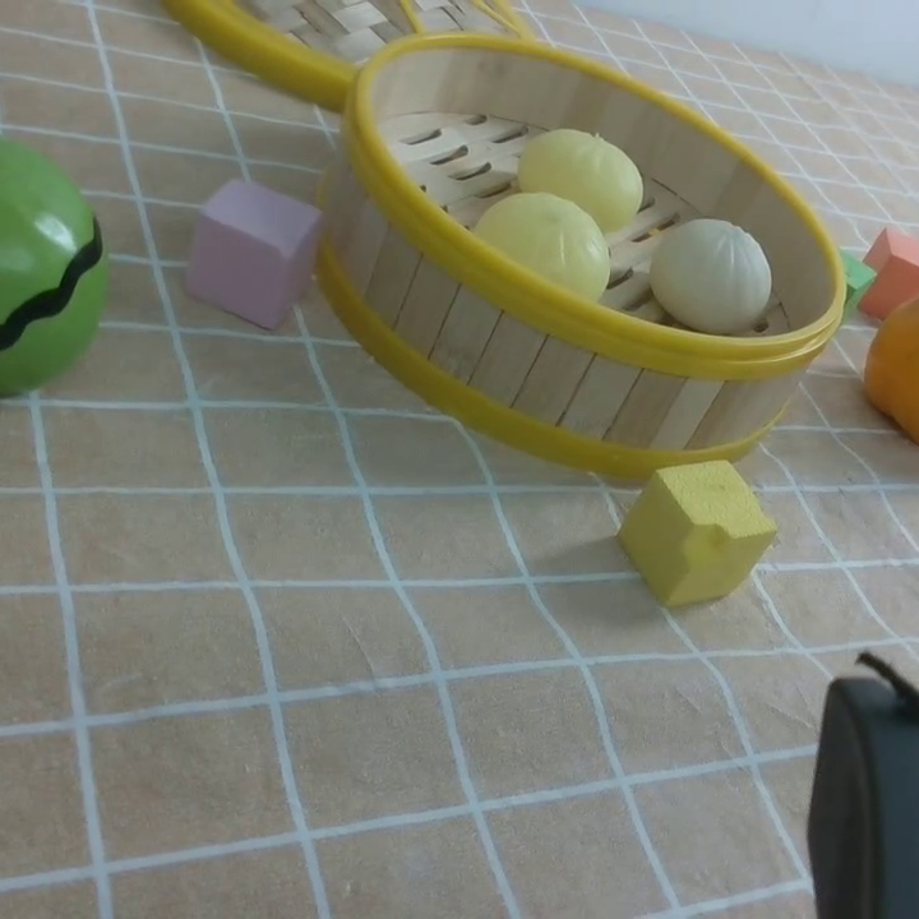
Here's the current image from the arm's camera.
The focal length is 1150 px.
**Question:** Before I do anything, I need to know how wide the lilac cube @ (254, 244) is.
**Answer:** 43 mm

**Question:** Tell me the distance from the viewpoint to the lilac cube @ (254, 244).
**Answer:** 403 mm

